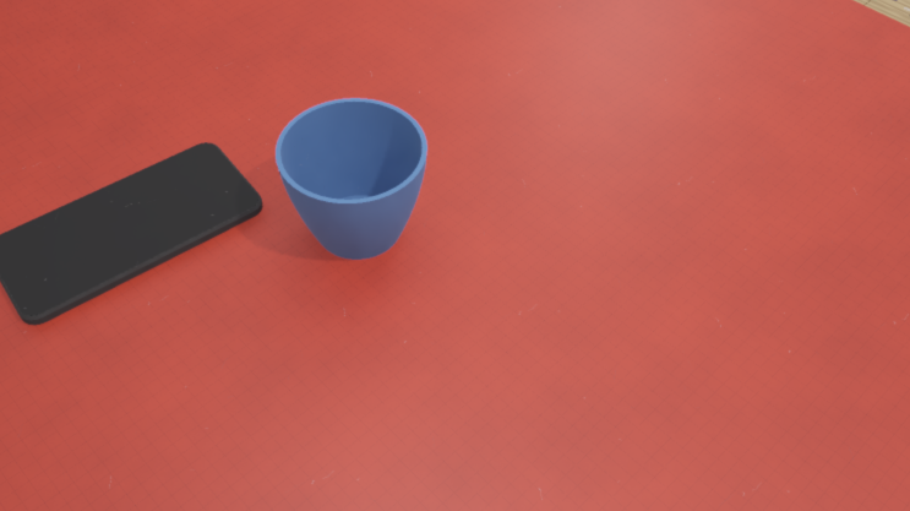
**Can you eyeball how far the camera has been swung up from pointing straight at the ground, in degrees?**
40

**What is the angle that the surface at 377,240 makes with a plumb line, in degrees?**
17

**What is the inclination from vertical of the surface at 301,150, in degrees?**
10

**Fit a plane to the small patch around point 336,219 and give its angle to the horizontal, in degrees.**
81

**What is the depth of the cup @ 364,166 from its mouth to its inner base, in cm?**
7

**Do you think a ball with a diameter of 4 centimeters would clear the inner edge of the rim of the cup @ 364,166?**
yes

